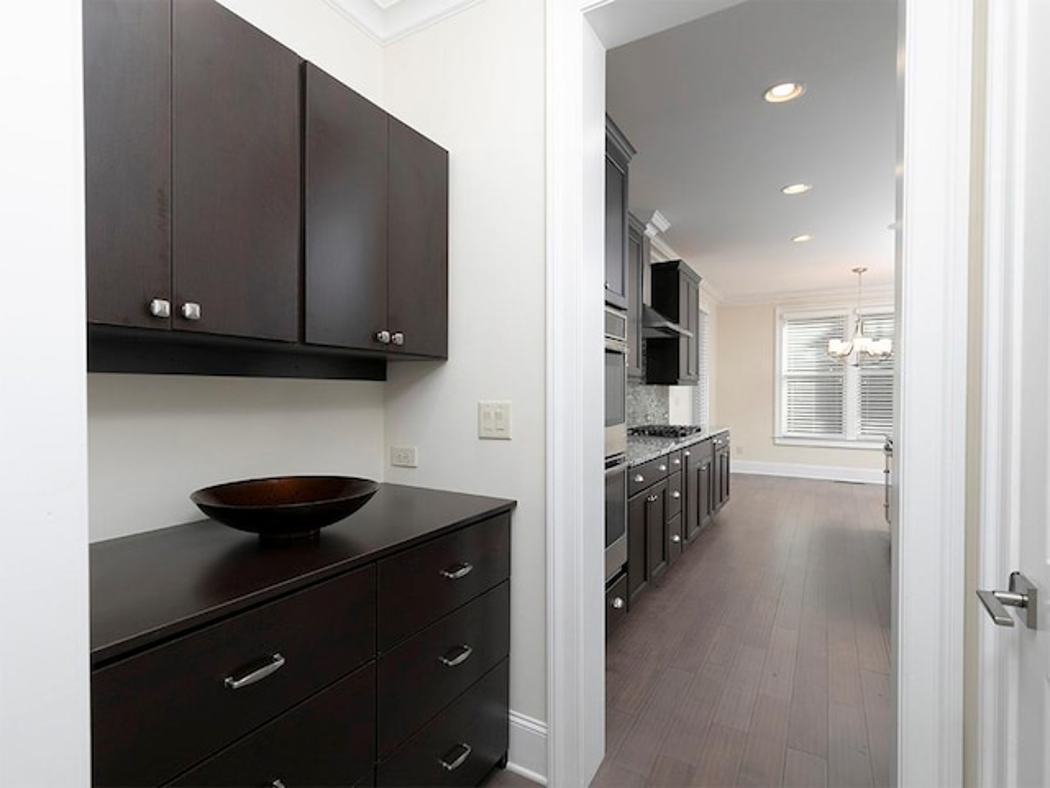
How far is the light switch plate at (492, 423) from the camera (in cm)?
170.5
